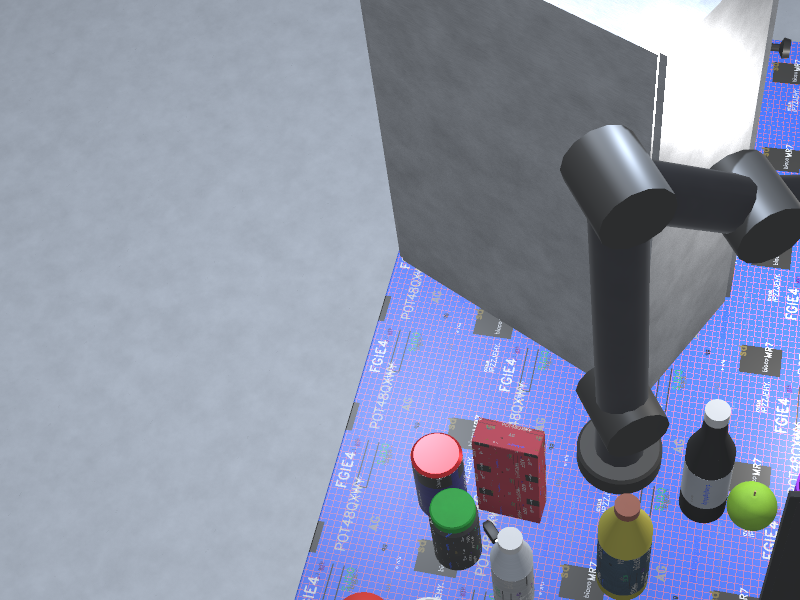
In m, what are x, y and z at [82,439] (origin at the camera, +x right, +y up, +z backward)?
(-0.652, -0.287, -2.815)

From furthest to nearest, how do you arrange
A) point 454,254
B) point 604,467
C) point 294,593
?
1. point 294,593
2. point 454,254
3. point 604,467

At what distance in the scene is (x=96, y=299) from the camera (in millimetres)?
3027

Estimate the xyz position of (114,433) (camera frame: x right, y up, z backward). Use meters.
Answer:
(-0.587, -0.274, -2.816)

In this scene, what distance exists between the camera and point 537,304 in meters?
1.88

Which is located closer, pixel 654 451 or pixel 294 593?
pixel 654 451

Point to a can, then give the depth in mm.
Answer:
(436,467), 1717 mm

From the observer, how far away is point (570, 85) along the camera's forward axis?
1.49 metres

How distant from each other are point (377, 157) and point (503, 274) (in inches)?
53.33

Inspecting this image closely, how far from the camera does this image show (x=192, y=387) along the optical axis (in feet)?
9.40

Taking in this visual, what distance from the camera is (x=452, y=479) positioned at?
172.7 cm

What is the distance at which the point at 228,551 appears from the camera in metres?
2.63

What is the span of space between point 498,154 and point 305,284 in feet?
4.45

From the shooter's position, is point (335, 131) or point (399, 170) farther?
point (335, 131)

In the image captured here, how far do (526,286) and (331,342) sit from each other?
108.4 cm

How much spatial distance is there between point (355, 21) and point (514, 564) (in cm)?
212.7

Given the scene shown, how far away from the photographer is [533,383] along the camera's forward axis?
191.9cm

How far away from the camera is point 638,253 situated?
4.672 feet
